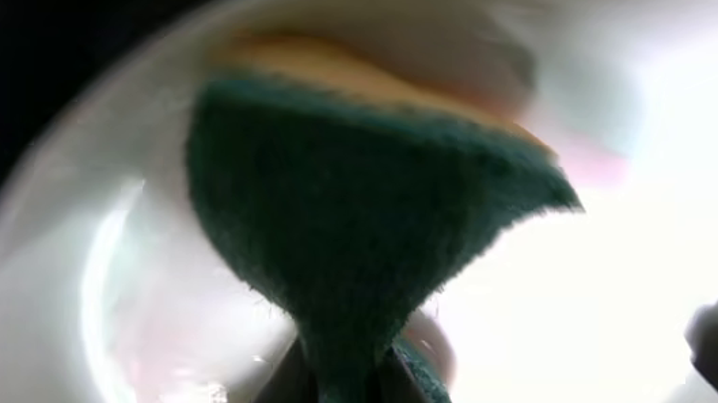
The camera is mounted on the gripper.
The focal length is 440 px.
(1) From the camera, how far is the spot at pixel (296,65)? Measure in millimeters. No need to be exact.
Solution: About 79 mm
(2) From the camera, how far is the spot at pixel (33,201)? Measure in millimeters. No need to be exact.
Solution: About 81 mm
(3) From the camera, how far is the spot at pixel (69,190)? Measure in millimeters. No need to be exact.
Solution: About 82 mm
(4) From the camera, how far is the spot at pixel (363,19)? Measure in millimeters. No need to be exact.
Solution: About 81 mm
(5) From the camera, how far is the spot at pixel (513,316)? Measure in millimeters. No need to be exact.
Solution: About 123 mm
(6) From the camera, how far is the spot at pixel (386,383)? Measure in millimeters. No need to be exact.
Solution: About 71 mm
(7) How far does the camera sit from the spot at pixel (318,228)? Measure in millimeters. No need to be exact.
Solution: About 83 mm
(8) Now find how far the spot at pixel (318,228) is from the spot at pixel (386,383). Measure in millimeters. No need to be exact.
Solution: About 29 mm
